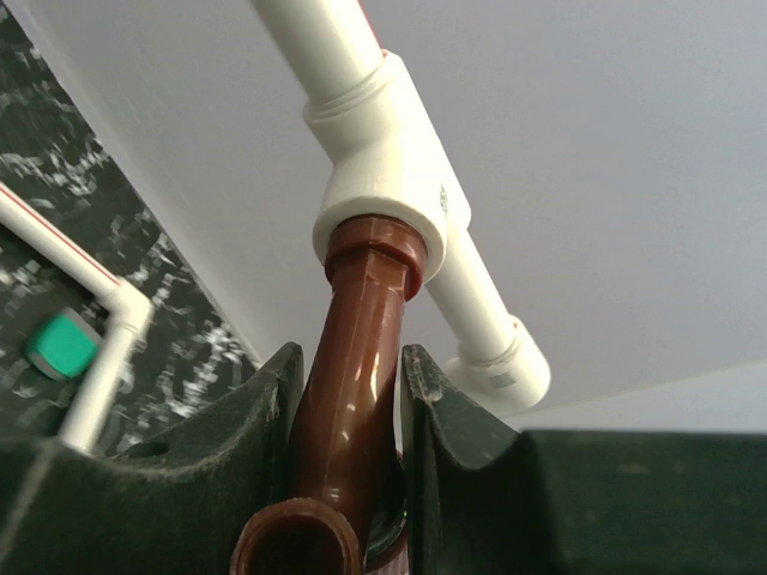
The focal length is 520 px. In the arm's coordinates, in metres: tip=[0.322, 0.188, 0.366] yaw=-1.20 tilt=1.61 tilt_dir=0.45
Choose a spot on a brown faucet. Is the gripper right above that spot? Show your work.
Brown faucet: pixel (306, 533)
Going straight down, the gripper lands: left of the image
Offset right in the image ≈ -0.026 m (as if seen from straight overhead; perspective puts the point's pixel right of the landing spot)
Offset up in the image ≈ -0.059 m
Image right, in the arm's axes = (cos(yaw), sin(yaw)) = (cos(-1.20), sin(-1.20)) = (0.362, -0.932)
Image up, in the arm's axes = (-sin(yaw), cos(yaw)) = (0.932, 0.362)
Move = offset right * image right + offset up * image up = -0.026 * (0.362, -0.932) + (-0.059) * (0.932, 0.362) = (-0.064, 0.003) m
Target = tip + move = (0.322, 0.188) + (-0.064, 0.003) = (0.258, 0.191) m
Distance to move = sqrt((-0.064)^2 + 0.003^2) = 0.064 m
Lined up (within 0.02 m)? 0.064 >= 0.02, so no
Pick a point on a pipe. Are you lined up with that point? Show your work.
Pipe: pixel (320, 29)
Going straight down, the gripper lands: left of the image
Offset right in the image ≈ -0.068 m (as if seen from straight overhead; perspective puts the point's pixel right of the landing spot)
Offset up in the image ≈ 0.051 m
Image right, in the arm's axes = (cos(yaw), sin(yaw)) = (cos(-1.20), sin(-1.20)) = (0.362, -0.932)
Image up, in the arm's axes = (-sin(yaw), cos(yaw)) = (0.932, 0.362)
Move = offset right * image right + offset up * image up = -0.068 * (0.362, -0.932) + 0.051 * (0.932, 0.362) = (0.023, 0.082) m
Target = tip + move = (0.322, 0.188) + (0.023, 0.082) = (0.345, 0.270) m
Distance to move = sqrt(0.023^2 + 0.082^2) = 0.085 m
Lined up (within 0.02 m)? 0.085 >= 0.02, so no
